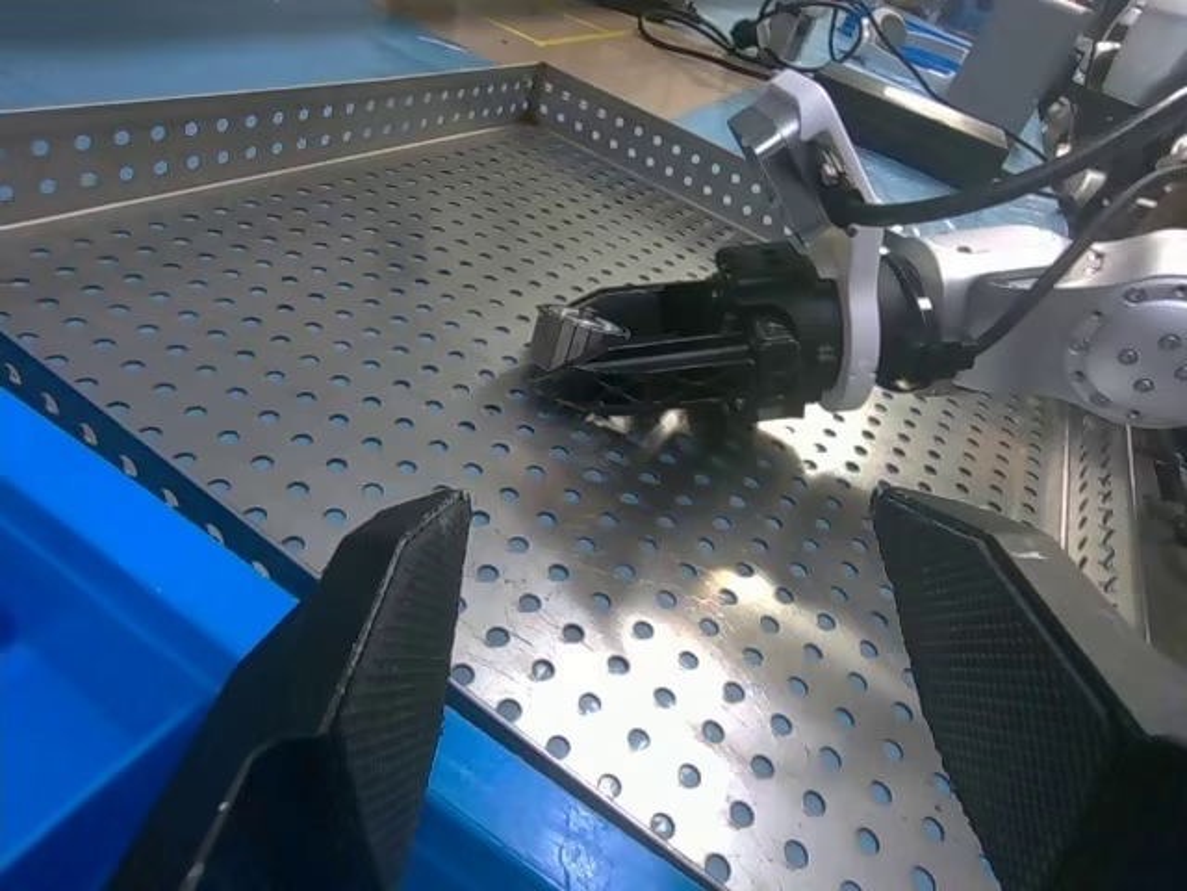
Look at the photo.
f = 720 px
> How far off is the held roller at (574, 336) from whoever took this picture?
~26 centimetres.
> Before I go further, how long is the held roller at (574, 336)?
~4 centimetres.
